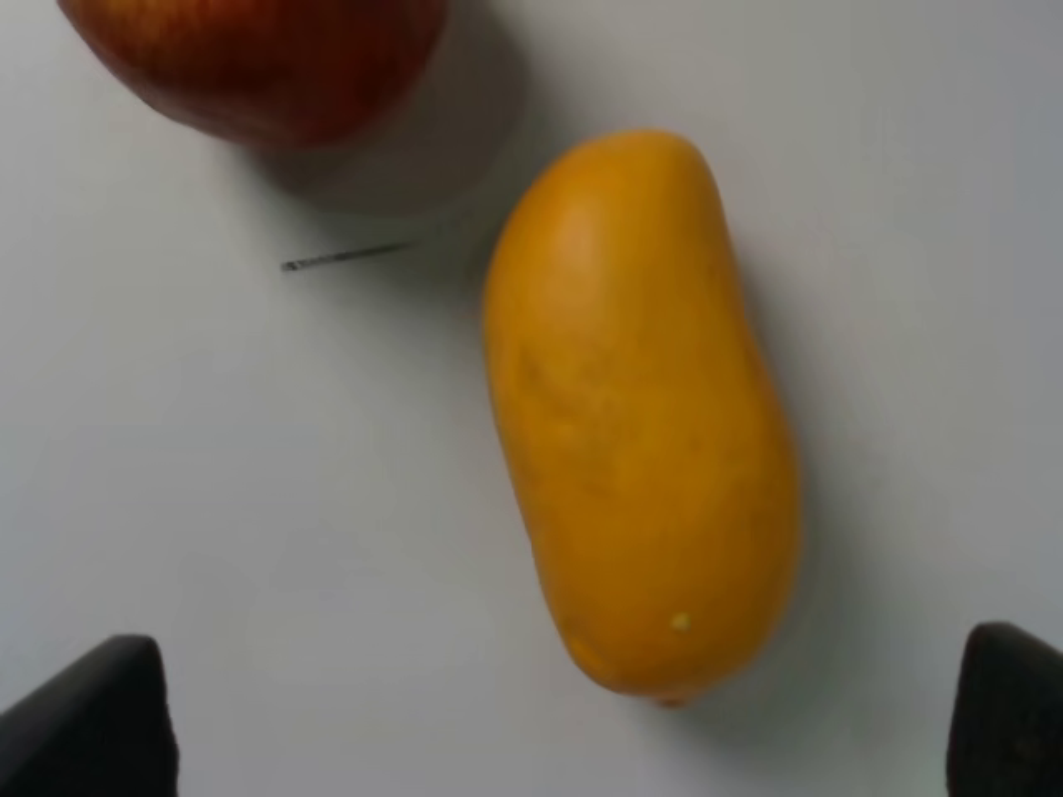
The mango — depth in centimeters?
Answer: I'd say 20.4 cm.
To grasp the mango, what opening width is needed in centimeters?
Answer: Around 6.0 cm across.
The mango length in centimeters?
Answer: About 11.8 cm, I think.
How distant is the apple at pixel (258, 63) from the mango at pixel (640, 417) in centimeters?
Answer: About 10.0 cm apart.
